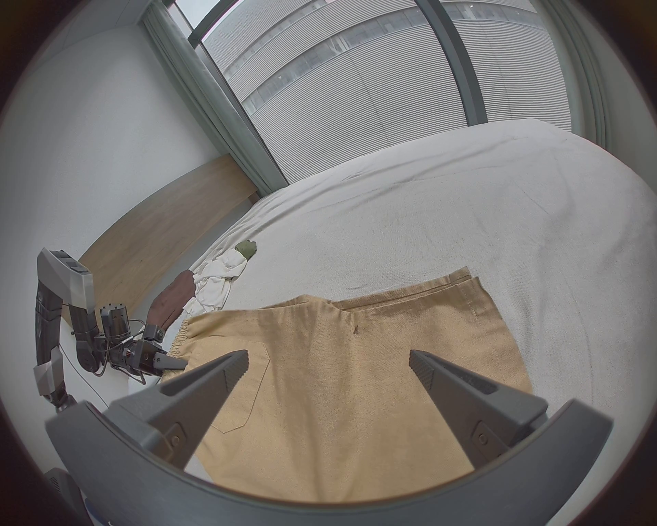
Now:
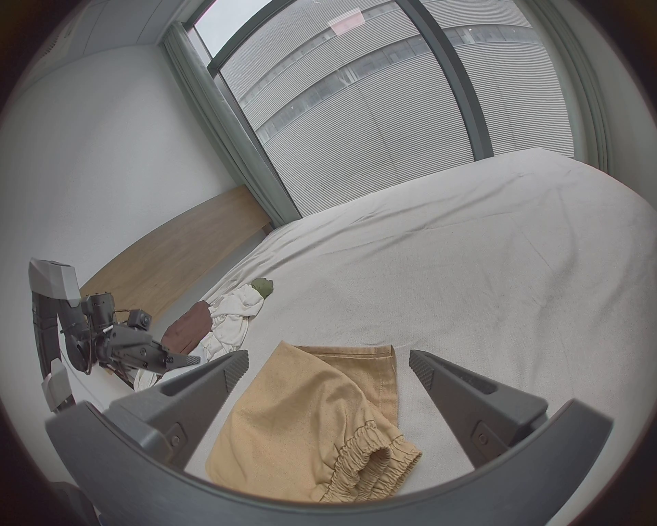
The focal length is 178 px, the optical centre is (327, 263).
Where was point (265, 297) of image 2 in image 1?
[248, 258]
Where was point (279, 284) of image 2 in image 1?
[262, 244]
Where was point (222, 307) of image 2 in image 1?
[205, 271]
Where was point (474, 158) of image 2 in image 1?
[468, 124]
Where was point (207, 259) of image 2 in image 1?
[192, 230]
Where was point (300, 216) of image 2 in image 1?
[287, 183]
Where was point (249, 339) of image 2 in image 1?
[231, 299]
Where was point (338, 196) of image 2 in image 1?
[326, 161]
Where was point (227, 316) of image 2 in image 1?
[209, 279]
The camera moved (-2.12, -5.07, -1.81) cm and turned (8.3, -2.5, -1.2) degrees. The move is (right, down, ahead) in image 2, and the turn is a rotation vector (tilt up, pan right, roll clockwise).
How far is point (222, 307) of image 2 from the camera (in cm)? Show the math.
Same point in image 1: (205, 271)
Lens distortion: too large to triangulate
Depth by eye ≈ 49.5 cm
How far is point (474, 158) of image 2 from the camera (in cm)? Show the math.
Same point in image 1: (468, 124)
Lens distortion: too large to triangulate
Depth by eye ≈ 78.0 cm
